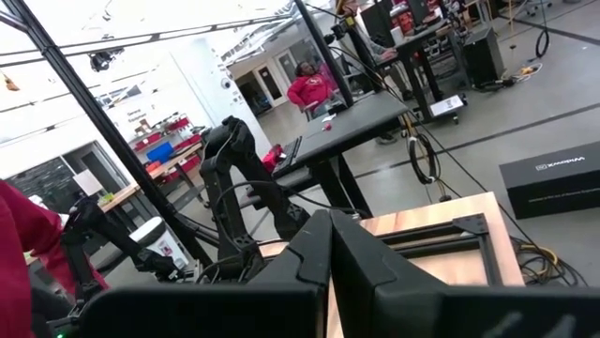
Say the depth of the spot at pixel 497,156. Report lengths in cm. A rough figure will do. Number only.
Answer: 225
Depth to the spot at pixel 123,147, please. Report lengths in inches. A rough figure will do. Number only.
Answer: 31
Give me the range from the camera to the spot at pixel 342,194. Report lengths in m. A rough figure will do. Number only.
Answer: 1.25
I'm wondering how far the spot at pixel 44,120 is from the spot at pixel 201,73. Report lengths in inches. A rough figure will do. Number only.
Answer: 83
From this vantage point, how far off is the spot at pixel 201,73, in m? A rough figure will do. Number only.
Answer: 4.39
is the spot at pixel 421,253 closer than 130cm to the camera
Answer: yep
